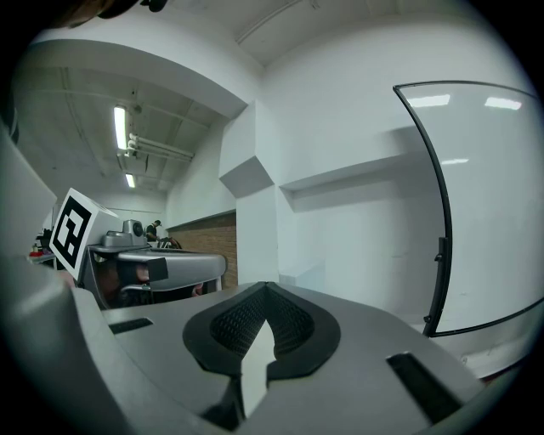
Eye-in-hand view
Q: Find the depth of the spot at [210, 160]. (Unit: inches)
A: 62.8 in
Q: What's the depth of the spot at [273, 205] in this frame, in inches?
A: 29.5 in
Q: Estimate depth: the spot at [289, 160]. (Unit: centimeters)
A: 71.7 cm
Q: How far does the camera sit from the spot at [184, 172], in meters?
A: 2.572 m
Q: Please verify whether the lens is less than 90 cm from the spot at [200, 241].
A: no
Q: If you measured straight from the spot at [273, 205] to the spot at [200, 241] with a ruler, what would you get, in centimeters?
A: 177.3 cm
